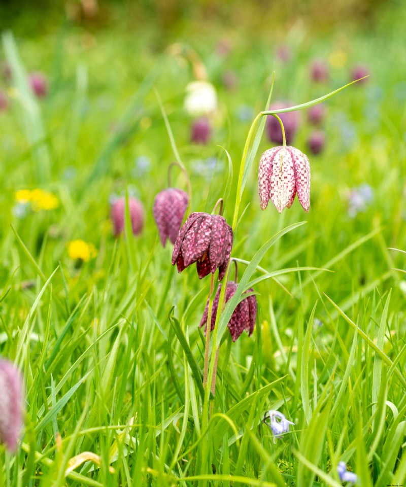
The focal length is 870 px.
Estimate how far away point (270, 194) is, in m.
0.519
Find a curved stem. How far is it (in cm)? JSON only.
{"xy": [281, 128], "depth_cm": 50.2}
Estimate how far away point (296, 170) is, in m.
0.515
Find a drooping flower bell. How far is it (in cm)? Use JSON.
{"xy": [204, 244], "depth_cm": 50.7}
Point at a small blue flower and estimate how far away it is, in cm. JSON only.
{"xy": [277, 422], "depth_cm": 53.3}
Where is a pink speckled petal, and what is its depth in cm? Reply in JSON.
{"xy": [301, 176], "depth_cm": 51.7}
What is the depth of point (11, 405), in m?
0.408
